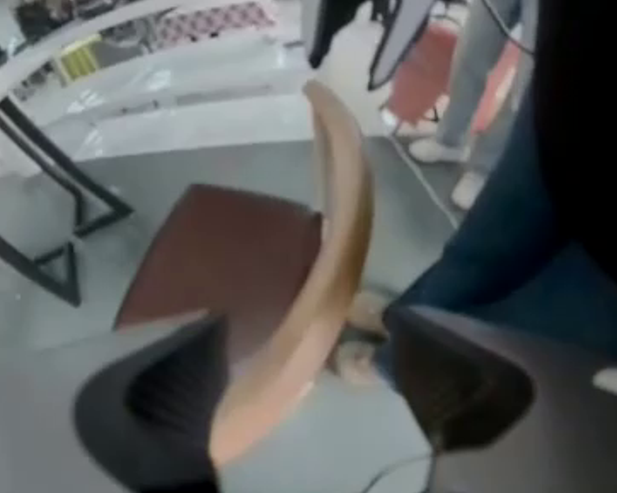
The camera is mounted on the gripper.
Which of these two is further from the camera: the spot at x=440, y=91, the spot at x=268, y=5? The spot at x=268, y=5
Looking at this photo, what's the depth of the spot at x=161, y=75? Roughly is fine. 95 centimeters
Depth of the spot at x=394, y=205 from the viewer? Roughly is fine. 96 centimeters
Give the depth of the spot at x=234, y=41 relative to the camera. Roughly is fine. 103 centimeters
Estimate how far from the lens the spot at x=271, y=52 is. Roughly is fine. 92 centimeters
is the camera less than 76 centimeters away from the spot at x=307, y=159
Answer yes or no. No
